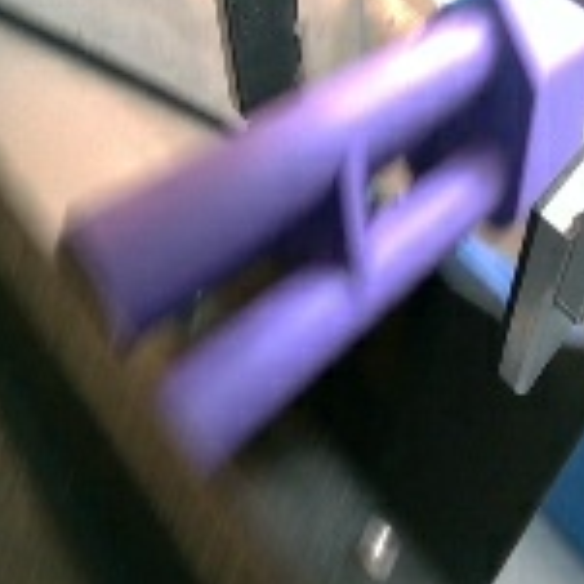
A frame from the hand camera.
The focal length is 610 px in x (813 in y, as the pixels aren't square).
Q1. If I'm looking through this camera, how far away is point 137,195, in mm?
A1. 102

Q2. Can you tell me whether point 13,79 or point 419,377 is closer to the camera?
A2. point 419,377

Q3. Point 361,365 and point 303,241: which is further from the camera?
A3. point 361,365

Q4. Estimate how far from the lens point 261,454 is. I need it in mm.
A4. 146

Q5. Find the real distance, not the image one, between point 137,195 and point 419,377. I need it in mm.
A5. 86

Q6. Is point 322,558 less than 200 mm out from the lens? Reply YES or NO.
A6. YES.

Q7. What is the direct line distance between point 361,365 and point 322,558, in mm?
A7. 48

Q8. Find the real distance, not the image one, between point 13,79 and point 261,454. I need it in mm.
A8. 179

